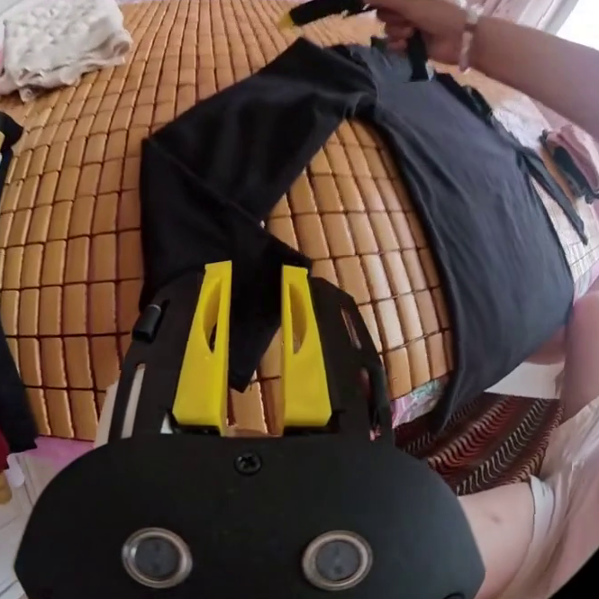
**Question:** Find the black long sleeve shirt. Give the pixel, then the depth in cm. Return JSON.
**Answer:** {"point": [472, 183], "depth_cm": 33}

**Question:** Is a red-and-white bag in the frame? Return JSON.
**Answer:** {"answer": false}

**Question:** Give a pixel on the bamboo mat, and its distance along the optical axis in cm. Return JSON.
**Answer:** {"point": [93, 210], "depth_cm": 18}

**Question:** Distance from camera: which is greater, the surface at column 252, row 48 or the surface at column 122, row 70? Return JSON.
**Answer:** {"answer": "surface at column 252, row 48"}

